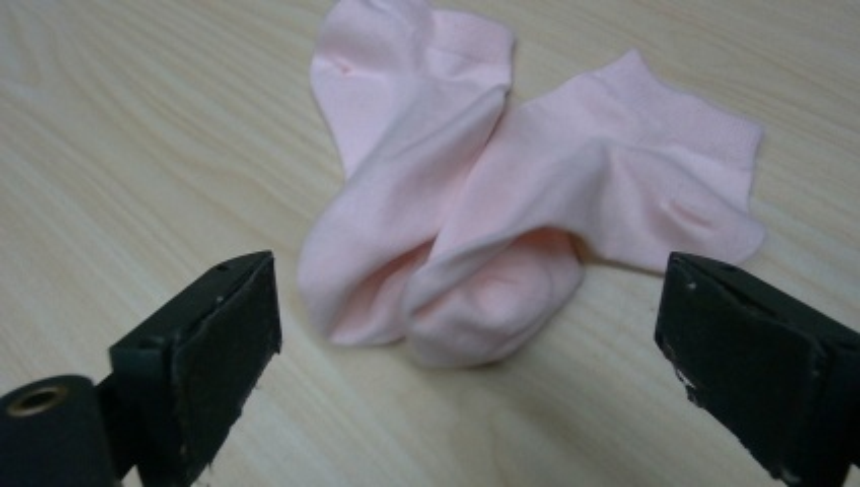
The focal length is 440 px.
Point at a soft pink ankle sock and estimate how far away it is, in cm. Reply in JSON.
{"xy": [410, 70], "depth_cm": 20.3}
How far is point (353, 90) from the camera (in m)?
0.204
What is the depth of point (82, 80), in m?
0.234
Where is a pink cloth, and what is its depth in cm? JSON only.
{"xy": [583, 147], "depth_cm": 17.2}
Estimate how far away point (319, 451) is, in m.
0.155
